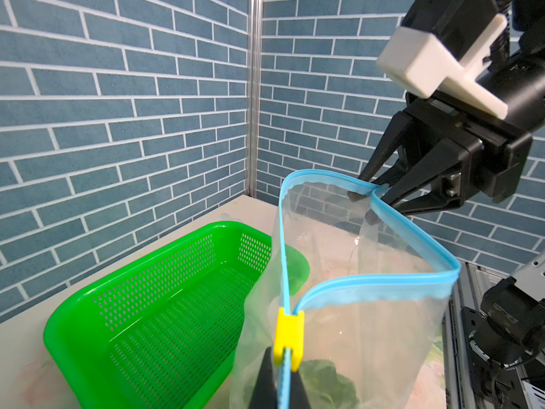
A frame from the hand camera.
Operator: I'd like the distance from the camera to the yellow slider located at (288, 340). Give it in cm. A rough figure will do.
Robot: 8 centimetres or so.
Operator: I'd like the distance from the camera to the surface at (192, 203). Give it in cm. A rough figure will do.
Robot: 73 centimetres or so.
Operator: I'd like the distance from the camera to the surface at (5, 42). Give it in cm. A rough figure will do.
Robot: 35 centimetres or so.
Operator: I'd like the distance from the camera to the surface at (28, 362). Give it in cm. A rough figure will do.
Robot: 35 centimetres or so.
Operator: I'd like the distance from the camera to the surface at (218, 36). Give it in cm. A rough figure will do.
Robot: 66 centimetres or so.
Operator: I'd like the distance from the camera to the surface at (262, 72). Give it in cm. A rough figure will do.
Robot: 79 centimetres or so.
